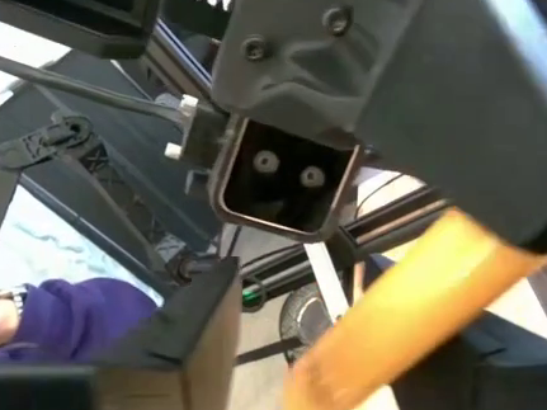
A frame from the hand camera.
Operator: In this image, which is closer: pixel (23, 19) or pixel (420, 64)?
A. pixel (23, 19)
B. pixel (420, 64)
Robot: B. pixel (420, 64)
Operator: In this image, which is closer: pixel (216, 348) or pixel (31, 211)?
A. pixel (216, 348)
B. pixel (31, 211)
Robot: A. pixel (216, 348)
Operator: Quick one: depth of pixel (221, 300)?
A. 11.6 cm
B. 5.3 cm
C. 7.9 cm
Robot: C. 7.9 cm
